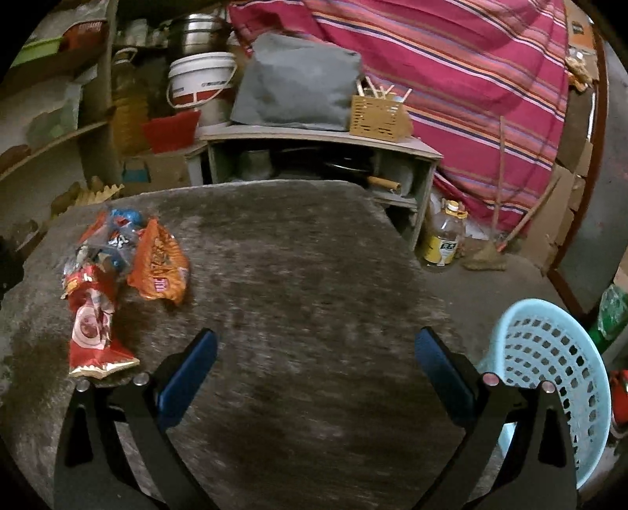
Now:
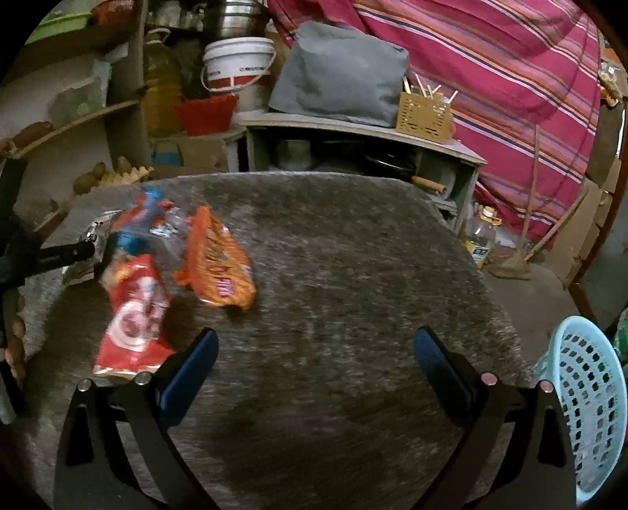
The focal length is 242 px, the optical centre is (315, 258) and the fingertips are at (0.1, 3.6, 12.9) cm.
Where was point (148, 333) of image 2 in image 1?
[103, 333]
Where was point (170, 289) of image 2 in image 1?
[125, 291]
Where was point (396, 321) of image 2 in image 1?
[309, 310]
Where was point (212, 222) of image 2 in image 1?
[160, 232]
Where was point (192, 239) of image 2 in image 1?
[140, 248]
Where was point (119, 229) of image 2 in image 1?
[82, 243]
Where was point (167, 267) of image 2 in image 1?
[122, 273]
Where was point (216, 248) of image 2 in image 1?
[162, 254]
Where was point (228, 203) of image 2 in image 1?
[179, 214]
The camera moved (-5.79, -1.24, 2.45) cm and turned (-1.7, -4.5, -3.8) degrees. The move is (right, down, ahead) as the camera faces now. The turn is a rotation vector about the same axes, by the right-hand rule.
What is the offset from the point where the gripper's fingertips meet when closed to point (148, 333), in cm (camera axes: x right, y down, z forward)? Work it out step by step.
In image 1: (103, 333)
Lens distortion: too large to triangulate
Depth by eye ~ 12.0 cm
Right of the camera ~ -10.5 cm
Down from the camera ~ 4.7 cm
From the fingertips = (right, down, depth) - fingertips = (-10.5, 4.7, 12.0) - (0.1, 3.6, 12.9) = (-10.6, 1.1, -0.9) cm
If I closed now, would that point be between the fingertips? no
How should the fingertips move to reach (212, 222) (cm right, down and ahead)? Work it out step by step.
In image 1: (160, 232)
Lens distortion: too large to triangulate
Depth by eye ~ 24.5 cm
Right of the camera ~ -11.2 cm
Down from the camera ~ -3.9 cm
From the fingertips = (right, down, depth) - fingertips = (-11.2, -3.9, 24.5) - (0.1, 3.6, 12.9) = (-11.3, -7.5, 11.6) cm
If I closed now, would that point be between the fingertips? no
